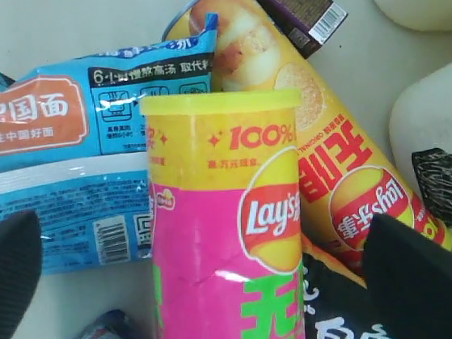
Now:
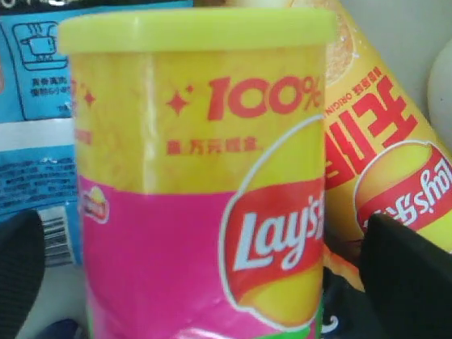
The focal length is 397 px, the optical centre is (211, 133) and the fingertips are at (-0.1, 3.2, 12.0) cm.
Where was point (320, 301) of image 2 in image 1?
[300, 262]
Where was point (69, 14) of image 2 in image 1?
[135, 86]
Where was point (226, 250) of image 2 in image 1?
[241, 222]
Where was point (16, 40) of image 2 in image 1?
[100, 102]
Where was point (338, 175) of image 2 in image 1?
[317, 191]
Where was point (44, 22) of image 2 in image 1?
[119, 91]
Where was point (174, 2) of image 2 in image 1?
[200, 76]
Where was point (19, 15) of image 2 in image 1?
[103, 87]
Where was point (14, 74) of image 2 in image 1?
[97, 124]
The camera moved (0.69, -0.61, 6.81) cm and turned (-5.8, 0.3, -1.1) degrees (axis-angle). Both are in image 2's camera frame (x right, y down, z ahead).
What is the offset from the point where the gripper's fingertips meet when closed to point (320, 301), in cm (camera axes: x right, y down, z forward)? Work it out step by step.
Same point in image 1: (300, 262)
Lens distortion: small
With the camera's turn undone = (300, 262) rotated by (5.8, -0.3, 1.1) degrees = (293, 220)
Parallax in y = 220 - 301 = -81 px
Pixels from centre = 220 - 133 = 87 px
Depth = (focal length * move down - pixels from centre * move ahead) / parallax = (397 * (-0.61) - 87 * 6.81) / (-81) = (-242.17 - 592.47) / (-81) = -834.64 / (-81) = 10.3 cm
Right of the camera = (x - centre x) * depth / focal length = (320 - 211) * 10.3 / 397 = 2.8 cm
Down from the camera = (y - centre y) * depth / focal length = (301 - 133) * 10.3 / 397 = 4.4 cm
Offset = (right, down, depth) - fingertips = (2.8, 4.4, 10.3) - (-0.1, 3.2, 12.0) = (2.9, 1.2, -1.7) cm
Between the fingers? maybe
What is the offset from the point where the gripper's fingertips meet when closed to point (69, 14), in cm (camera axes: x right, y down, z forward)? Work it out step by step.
Same point in image 1: (135, 86)
Lens distortion: small
With the camera's turn undone = (135, 86) rotated by (5.8, -0.3, 1.1) degrees = (133, 43)
Parallax in x = 133 - 69 = 64 px
Pixels from centre = 133 - 211 = -78 px
Depth = (focal length * move right - pixels from centre * move ahead) / parallax = (397 * 0.69 - (-78) * 6.81) / 64 = (273.93 - (-531.18)) / 64 = 805.11 / 64 = 12.6 cm
Right of the camera = (x - centre x) * depth / focal length = (69 - 211) * 12.6 / 397 = -4.5 cm
Down from the camera = (y - centre y) * depth / focal length = (14 - 133) * 12.6 / 397 = -3.8 cm
Offset = (right, down, depth) - fingertips = (-4.5, -3.8, 12.6) - (-0.1, 3.2, 12.0) = (-4.4, -7.0, 0.6) cm
Between the fingers? no
